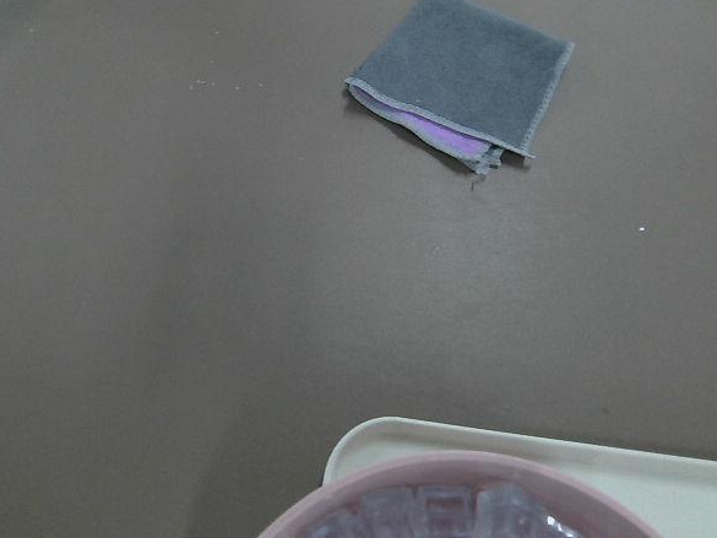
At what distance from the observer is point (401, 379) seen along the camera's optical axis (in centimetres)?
32.2

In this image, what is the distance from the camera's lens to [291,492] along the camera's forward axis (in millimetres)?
295

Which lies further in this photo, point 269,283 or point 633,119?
point 633,119

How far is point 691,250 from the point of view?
361 mm

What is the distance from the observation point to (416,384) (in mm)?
321

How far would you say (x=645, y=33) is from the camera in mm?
438

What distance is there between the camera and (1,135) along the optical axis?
389mm

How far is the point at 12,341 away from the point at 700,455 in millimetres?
392

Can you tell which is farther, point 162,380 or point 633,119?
point 633,119

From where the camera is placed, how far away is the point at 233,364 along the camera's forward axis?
0.32 metres

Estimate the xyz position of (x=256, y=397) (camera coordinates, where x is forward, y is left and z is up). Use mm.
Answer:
(316, 57, -72)

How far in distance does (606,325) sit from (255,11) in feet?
1.12

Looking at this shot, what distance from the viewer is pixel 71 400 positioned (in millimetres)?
313

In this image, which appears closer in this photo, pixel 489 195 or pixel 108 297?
pixel 108 297

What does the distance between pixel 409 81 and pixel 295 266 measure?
160 millimetres

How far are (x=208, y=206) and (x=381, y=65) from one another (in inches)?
6.25

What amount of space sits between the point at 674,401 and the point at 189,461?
0.887ft

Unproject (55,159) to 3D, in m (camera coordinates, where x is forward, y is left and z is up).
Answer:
(0.381, 0.205, 0.074)

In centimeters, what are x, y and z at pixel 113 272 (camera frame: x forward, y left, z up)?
(34.7, 15.1, -0.2)

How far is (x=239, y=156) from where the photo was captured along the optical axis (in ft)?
1.26

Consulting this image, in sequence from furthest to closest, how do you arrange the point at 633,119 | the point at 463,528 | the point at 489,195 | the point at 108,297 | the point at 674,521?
the point at 633,119, the point at 489,195, the point at 108,297, the point at 674,521, the point at 463,528

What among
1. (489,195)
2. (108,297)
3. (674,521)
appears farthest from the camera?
(489,195)

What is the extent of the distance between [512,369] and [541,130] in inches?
6.87
